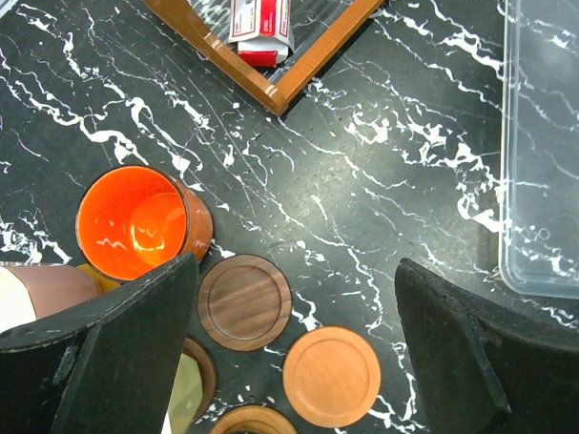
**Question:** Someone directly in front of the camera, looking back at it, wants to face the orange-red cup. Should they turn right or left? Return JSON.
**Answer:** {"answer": "right"}

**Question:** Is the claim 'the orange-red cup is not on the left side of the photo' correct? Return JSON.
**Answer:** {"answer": "no"}

